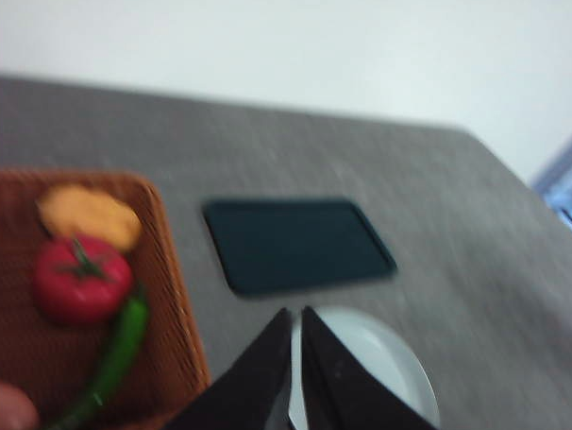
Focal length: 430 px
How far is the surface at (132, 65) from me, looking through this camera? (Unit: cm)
Approx. 71.5 cm

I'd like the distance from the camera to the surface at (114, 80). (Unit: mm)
Approx. 724 mm

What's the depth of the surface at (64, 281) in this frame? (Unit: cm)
Approx. 36.5 cm

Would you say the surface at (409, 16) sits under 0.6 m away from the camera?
No

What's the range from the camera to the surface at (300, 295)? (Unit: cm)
Approx. 54.6 cm

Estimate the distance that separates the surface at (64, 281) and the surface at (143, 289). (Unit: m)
Approx. 0.082 m

